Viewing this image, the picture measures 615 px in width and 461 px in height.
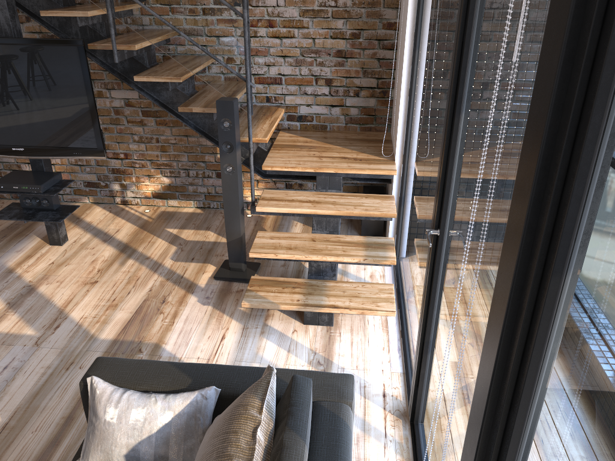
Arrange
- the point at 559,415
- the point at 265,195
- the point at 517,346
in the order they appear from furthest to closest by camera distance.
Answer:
the point at 265,195, the point at 517,346, the point at 559,415

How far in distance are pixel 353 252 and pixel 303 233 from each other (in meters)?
0.39

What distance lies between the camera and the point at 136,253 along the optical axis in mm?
3971

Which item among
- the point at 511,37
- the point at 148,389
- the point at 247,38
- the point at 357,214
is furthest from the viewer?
the point at 357,214

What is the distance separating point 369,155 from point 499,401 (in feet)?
9.17

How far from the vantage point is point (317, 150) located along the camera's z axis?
381cm

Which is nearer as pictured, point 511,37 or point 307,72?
point 511,37

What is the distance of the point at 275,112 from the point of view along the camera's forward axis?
4027 millimetres

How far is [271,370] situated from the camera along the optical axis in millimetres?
1738

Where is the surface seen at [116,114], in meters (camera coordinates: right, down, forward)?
(-1.57, -1.02, 4.38)

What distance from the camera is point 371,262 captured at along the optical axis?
3.16 metres

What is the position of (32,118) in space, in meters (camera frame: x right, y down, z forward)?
(-1.79, -0.78, 3.47)

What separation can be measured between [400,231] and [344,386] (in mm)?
1933

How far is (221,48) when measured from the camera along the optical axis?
3.13m

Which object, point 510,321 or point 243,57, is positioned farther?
point 243,57

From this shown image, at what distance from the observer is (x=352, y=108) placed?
13.7ft

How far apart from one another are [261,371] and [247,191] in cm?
279

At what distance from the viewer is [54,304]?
3362 millimetres

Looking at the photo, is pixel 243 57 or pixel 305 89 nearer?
pixel 243 57

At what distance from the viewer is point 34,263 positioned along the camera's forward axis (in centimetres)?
382

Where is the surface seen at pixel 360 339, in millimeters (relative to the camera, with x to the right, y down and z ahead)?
(303, 580, 3066)

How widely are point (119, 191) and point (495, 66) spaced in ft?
13.0

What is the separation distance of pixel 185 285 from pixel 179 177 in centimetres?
135
